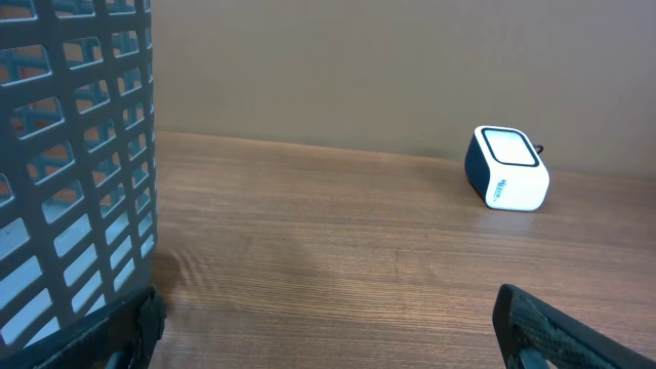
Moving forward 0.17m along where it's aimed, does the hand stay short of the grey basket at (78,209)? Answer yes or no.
no

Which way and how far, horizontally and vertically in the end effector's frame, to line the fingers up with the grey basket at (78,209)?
Move 0.138m left and 0.020m down.

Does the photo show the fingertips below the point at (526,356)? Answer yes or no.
No.

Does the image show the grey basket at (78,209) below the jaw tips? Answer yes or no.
No.

